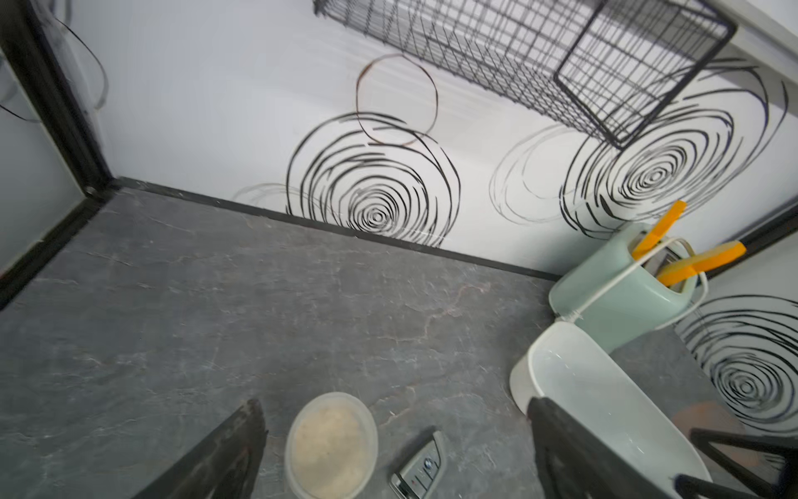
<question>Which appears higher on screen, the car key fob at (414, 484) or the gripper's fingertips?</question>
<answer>the gripper's fingertips</answer>
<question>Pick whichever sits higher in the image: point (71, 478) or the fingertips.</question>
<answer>the fingertips</answer>
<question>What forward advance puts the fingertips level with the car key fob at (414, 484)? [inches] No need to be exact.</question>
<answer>4 in</answer>
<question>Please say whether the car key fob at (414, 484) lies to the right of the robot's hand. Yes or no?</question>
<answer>yes</answer>
